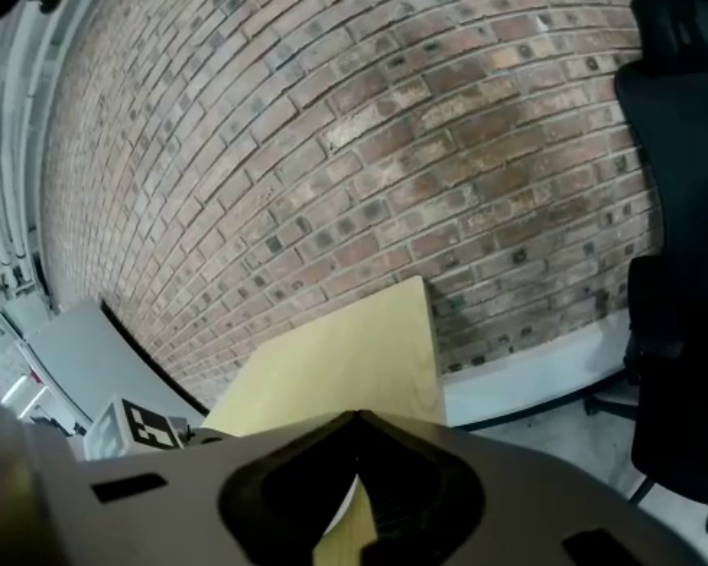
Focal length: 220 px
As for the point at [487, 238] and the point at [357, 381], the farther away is the point at [487, 238].
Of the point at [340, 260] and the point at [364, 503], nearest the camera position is the point at [364, 503].
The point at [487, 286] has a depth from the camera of 0.497 m.
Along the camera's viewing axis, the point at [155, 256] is 0.658 m out.
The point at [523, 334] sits 0.535 m from the camera.
